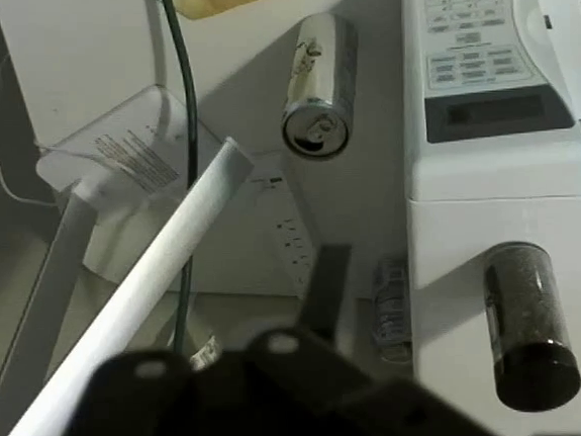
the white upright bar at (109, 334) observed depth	57.6 cm.
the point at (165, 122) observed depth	75.9 cm.
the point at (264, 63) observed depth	71.5 cm.
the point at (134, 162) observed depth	79.2 cm.
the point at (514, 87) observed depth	43.6 cm.
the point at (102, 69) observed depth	74.6 cm.
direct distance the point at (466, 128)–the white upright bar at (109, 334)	31.3 cm.
